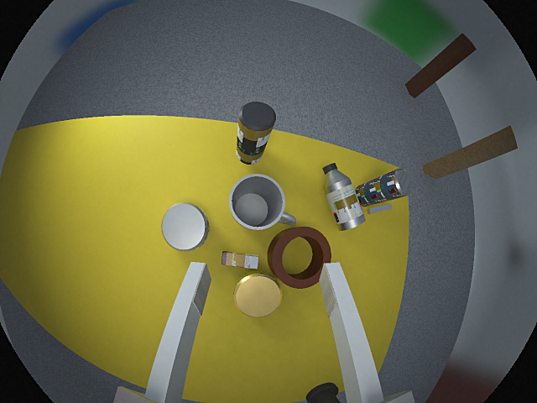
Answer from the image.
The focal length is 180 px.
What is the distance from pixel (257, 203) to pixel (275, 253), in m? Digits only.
0.10

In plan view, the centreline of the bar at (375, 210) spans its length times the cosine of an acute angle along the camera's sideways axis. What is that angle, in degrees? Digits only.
9

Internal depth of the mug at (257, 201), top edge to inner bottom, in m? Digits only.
0.09

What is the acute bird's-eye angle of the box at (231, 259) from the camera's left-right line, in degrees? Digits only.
6

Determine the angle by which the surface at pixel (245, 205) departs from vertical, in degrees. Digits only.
90

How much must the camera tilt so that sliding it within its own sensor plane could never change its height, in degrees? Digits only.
15

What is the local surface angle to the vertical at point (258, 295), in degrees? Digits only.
90

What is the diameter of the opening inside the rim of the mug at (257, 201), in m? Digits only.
0.07

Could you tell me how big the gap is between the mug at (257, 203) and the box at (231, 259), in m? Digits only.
0.05

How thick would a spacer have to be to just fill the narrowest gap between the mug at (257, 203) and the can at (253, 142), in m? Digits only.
0.05

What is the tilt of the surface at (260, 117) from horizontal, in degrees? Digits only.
0

